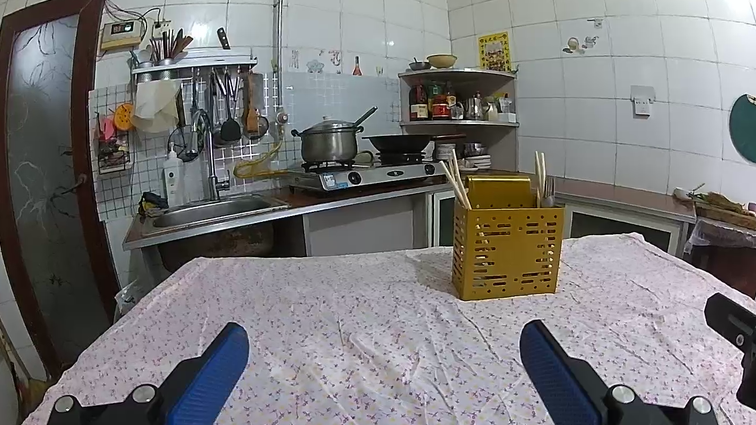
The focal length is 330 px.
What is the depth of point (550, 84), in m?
1.66
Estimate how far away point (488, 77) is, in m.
1.87
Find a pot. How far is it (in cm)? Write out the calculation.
Position in the image: (327, 141)
Edge pixels: (334, 120), (342, 162)
Size in the image = sqrt((342 - 334)**2 + (162 - 120)**2) = 43 px
Physical size ~ 18.0 cm
Depth = focal length * physical size / size in the image = 330 * 18.0 / 43 = 138.1 cm
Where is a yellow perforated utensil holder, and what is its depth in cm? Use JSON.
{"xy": [505, 250], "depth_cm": 43.0}
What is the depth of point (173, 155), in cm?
120.6
